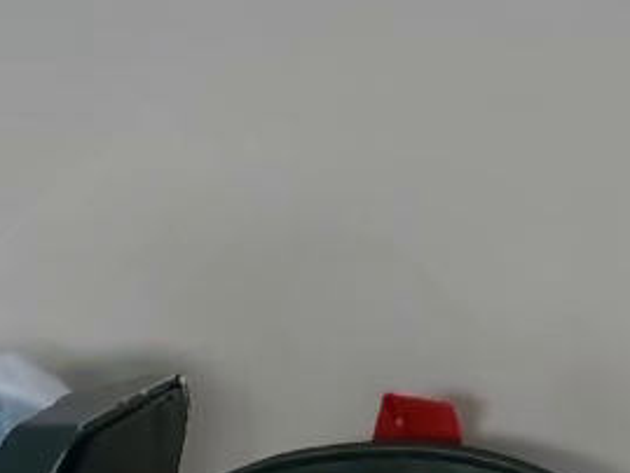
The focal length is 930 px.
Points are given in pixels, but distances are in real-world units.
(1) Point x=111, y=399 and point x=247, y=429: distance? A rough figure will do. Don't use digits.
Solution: Seventeen centimetres.
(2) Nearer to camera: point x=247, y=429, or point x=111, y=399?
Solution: Point x=111, y=399.
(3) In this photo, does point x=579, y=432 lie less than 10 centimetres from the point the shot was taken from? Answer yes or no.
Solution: No.
